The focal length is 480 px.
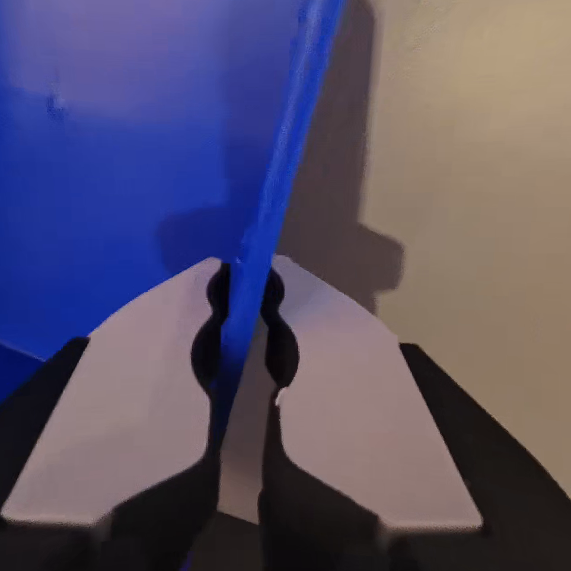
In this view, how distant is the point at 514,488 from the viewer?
7.1 cm

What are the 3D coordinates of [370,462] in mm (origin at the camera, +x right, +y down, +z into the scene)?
(12, 27, 72)

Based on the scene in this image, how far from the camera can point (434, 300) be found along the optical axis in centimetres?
18.9

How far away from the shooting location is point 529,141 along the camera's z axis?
16.1 cm

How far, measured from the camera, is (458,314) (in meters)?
0.189

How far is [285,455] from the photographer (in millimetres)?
71

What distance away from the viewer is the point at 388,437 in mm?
76

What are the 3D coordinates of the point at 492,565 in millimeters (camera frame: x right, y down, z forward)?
(25, 35, 61)

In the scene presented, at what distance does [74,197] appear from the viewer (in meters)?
0.186

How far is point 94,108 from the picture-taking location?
0.171 metres

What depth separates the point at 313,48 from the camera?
0.267 feet
